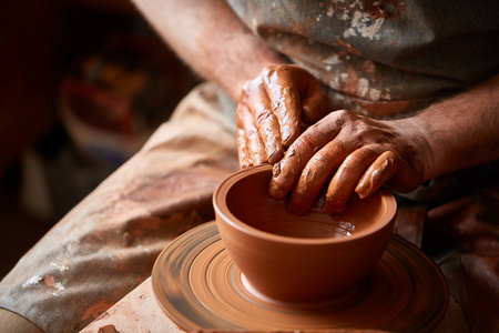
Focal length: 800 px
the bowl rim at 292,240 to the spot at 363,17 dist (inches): 12.1
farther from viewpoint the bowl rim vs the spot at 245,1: spot at 245,1
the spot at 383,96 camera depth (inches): 34.5
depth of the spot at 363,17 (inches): 33.4
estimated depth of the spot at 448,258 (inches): 32.0
